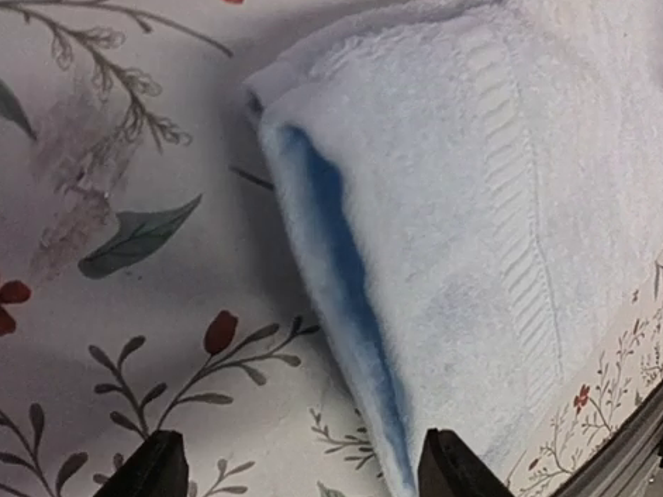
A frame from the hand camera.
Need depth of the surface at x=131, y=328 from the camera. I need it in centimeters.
10.3
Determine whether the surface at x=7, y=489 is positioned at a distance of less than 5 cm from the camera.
no
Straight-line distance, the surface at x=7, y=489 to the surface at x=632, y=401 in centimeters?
37.1
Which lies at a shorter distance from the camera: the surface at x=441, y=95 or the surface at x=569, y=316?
surface at x=441, y=95
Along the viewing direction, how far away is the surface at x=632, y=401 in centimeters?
29.9
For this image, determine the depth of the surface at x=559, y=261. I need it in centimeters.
16.9
